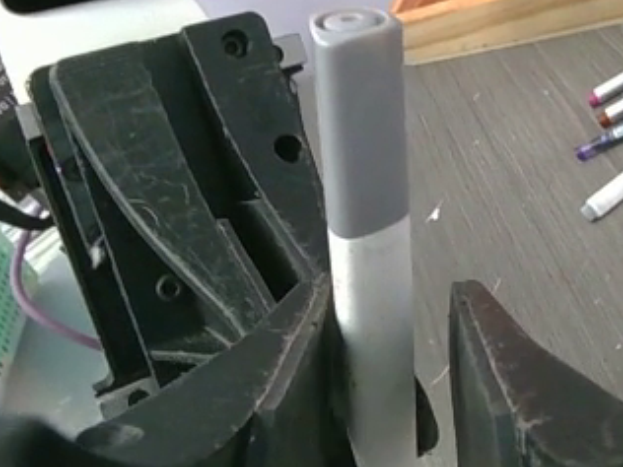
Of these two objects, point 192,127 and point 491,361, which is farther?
point 192,127

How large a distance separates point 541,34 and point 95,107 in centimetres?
50.4

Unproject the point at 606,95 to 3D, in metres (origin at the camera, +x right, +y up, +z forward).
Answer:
(0.206, 0.097, 0.520)

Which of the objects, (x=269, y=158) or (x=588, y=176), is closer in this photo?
(x=269, y=158)

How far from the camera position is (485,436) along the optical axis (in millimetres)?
80

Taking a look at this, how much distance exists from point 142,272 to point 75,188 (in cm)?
2.7

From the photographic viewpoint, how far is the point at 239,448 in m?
0.072

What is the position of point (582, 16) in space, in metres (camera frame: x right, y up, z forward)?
(0.211, 0.169, 0.576)

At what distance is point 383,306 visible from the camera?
123 mm

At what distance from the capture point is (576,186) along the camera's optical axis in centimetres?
49.5

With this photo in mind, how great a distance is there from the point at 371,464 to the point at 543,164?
0.424 m

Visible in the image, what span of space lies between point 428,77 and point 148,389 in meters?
0.537

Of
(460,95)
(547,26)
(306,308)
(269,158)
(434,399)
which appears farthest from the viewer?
(460,95)

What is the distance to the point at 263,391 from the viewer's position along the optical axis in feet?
0.298

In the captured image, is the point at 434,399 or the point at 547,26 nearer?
the point at 434,399

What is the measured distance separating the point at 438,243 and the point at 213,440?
0.489 m

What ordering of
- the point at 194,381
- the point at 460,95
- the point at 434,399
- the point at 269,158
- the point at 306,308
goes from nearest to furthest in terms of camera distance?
the point at 194,381 → the point at 306,308 → the point at 269,158 → the point at 434,399 → the point at 460,95

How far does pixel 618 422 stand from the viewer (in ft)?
0.247

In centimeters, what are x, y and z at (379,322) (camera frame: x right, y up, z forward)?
(1.1, -1.4, 12.5)

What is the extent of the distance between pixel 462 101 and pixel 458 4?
0.083m

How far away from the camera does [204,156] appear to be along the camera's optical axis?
0.193 metres

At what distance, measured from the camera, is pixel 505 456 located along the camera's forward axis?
0.066 metres

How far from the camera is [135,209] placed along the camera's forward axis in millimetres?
179
